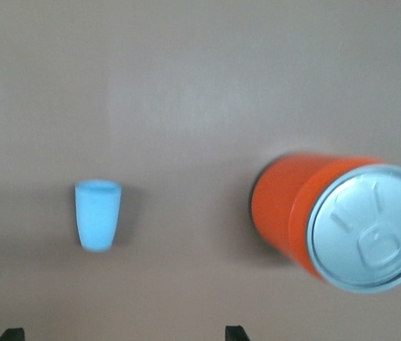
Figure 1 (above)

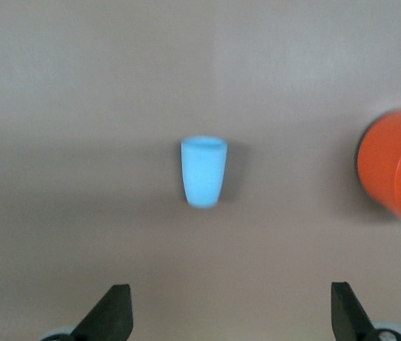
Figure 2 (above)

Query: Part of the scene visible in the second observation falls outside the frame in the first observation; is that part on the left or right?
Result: left
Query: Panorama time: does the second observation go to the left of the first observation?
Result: yes
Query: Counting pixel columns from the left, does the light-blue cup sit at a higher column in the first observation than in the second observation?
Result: no
